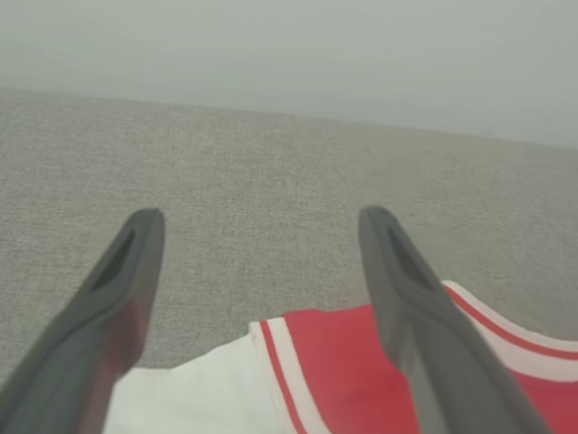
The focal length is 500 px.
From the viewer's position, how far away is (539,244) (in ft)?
1.068

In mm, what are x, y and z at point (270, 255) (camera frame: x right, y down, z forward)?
(-10, 22, 282)

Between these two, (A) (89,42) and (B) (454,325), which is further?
(A) (89,42)

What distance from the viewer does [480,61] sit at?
608 millimetres

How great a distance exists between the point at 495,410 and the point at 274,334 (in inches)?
6.85

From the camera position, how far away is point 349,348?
0.736 ft

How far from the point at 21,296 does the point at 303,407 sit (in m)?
0.145

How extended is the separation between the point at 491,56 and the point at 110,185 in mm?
501

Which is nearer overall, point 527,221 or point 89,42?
point 527,221

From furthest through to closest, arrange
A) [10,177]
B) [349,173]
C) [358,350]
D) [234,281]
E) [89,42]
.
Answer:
[89,42]
[349,173]
[10,177]
[234,281]
[358,350]

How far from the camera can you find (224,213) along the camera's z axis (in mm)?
305

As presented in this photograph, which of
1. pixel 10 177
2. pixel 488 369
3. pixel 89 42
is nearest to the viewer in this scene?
pixel 488 369

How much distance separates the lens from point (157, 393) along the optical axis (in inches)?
8.30

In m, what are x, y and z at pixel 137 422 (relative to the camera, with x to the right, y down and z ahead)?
(-0.060, 0.081, 0.198)

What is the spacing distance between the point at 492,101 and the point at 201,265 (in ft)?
1.716

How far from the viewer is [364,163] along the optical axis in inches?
14.89

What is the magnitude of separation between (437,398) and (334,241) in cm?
23.1

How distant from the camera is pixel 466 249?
1.019 ft

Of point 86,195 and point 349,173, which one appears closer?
point 86,195

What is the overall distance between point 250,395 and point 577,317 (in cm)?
19.1

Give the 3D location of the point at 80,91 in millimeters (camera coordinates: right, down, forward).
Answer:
(-259, -156, 596)

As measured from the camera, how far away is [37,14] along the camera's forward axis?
1.754 feet

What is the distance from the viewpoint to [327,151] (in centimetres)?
38.5
